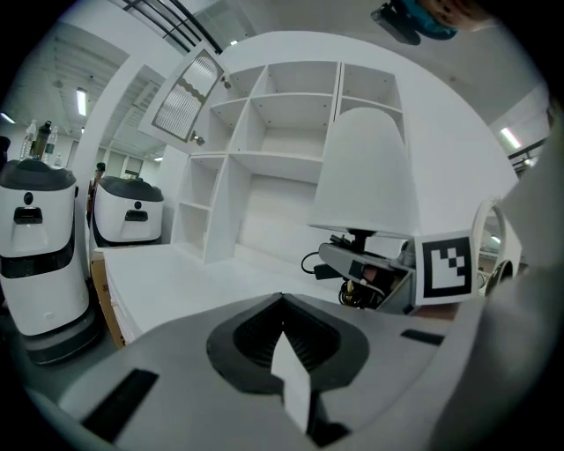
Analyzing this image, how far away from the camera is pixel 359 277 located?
13.1cm

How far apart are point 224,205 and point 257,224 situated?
224mm

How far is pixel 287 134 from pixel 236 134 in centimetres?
32.1

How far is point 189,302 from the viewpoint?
0.31 metres

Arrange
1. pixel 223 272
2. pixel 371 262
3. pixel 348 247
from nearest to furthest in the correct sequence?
pixel 371 262, pixel 348 247, pixel 223 272

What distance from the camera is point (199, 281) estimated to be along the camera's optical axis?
428 mm

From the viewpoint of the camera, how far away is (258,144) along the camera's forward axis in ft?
2.31

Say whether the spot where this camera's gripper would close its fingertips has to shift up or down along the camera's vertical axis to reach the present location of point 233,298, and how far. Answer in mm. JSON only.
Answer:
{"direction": "down", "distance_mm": 188}

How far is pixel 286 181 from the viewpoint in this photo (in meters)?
0.71

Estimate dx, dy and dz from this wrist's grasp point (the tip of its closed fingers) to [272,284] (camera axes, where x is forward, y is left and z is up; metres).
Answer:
(0.454, 0.047, -0.205)

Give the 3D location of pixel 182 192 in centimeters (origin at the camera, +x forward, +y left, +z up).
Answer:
(62.6, 54.4, 18.7)

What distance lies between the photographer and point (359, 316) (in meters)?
0.07

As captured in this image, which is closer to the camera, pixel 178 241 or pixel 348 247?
pixel 348 247

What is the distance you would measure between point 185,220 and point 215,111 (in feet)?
2.28

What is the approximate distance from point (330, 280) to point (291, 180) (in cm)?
56.8

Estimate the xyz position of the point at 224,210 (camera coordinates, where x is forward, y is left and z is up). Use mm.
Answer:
(611, 276, 74)

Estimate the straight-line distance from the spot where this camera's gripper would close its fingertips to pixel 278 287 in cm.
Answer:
48.7

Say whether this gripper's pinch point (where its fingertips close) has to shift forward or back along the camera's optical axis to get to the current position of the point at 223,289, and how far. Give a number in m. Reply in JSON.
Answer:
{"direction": "forward", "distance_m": 0.320}

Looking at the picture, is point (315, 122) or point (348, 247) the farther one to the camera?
point (315, 122)

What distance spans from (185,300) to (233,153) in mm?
578

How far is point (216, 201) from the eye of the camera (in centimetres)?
54.9

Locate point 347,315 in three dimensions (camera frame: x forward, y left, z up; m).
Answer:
(0.069, -0.041, -0.056)

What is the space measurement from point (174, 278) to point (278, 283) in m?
0.42

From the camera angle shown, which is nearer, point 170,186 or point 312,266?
point 312,266

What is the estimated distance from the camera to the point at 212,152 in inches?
21.77

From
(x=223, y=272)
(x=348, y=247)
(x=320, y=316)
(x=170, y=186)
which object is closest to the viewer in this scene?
(x=320, y=316)

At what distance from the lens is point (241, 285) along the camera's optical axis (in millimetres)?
487
